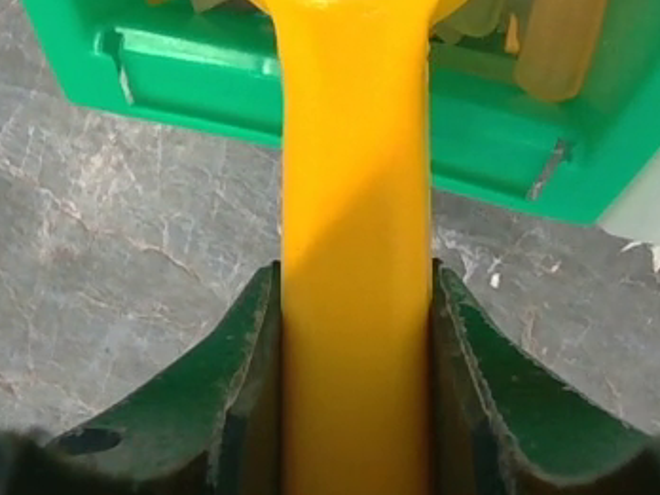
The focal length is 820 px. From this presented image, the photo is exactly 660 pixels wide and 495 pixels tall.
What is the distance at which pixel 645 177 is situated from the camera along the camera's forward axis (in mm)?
152

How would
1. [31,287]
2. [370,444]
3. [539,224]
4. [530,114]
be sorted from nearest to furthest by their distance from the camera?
[370,444] < [530,114] < [539,224] < [31,287]

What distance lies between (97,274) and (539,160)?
0.408 feet

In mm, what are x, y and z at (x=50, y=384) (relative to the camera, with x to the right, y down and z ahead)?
(-78, 38, 236)

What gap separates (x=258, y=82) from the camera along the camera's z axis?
0.164 m

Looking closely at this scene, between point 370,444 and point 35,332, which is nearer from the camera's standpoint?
point 370,444

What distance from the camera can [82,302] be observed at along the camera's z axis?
0.748ft

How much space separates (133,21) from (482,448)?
0.123 meters

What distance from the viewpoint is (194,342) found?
228mm

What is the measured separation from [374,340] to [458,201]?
0.099 meters

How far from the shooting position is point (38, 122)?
0.216 meters

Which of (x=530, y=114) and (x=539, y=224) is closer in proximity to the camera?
(x=530, y=114)

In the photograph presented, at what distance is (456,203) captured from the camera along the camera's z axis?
209 millimetres

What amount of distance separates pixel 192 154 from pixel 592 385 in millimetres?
122

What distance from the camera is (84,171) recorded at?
218mm

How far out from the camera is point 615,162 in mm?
151

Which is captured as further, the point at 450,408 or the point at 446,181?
the point at 446,181

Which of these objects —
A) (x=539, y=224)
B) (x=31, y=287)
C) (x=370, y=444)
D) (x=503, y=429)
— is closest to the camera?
(x=503, y=429)

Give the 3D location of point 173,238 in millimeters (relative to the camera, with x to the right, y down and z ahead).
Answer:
(-41, -3, 220)

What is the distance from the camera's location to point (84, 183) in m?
0.219

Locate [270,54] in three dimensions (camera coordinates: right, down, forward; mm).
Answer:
(-12, -39, 161)

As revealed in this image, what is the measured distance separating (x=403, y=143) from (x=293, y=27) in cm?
2.6

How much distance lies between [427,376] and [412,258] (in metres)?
0.017
